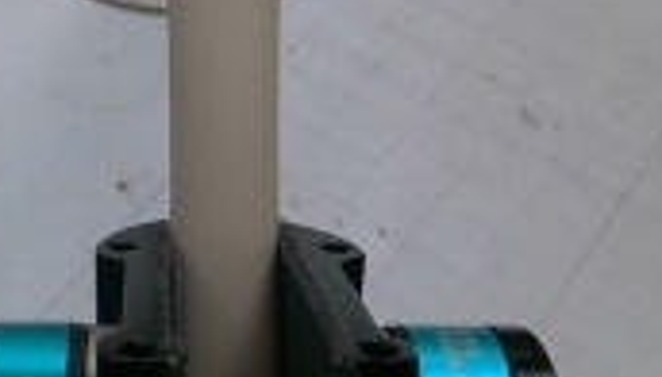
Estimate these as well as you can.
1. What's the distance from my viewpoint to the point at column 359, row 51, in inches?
I'd say 13.0in.
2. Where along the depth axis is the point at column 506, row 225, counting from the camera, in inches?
Maybe 11.6in.
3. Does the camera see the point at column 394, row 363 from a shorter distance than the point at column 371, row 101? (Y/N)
Y.
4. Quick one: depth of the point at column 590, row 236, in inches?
11.7in, roughly.
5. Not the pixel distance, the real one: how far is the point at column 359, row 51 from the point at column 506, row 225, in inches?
Around 3.4in.
